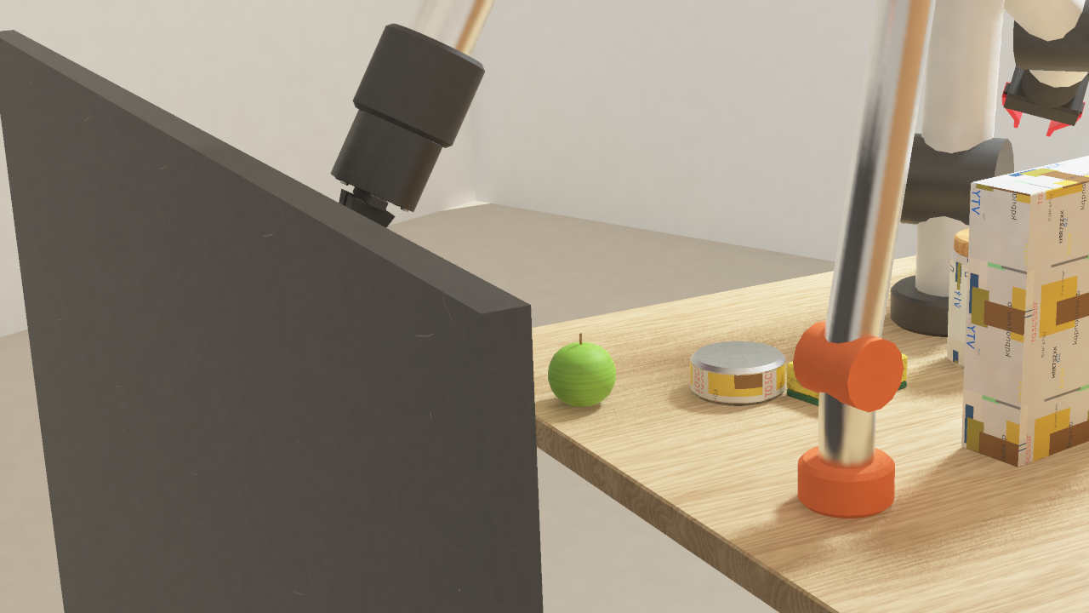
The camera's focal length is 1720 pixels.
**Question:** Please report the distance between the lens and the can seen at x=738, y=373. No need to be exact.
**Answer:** roughly 1.5 m

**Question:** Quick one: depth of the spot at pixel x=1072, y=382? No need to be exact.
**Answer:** roughly 1.4 m

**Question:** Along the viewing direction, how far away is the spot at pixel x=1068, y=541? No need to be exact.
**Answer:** roughly 1.2 m

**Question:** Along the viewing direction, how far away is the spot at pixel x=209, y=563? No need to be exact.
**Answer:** roughly 1.1 m

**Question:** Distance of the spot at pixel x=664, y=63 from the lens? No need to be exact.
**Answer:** roughly 5.7 m

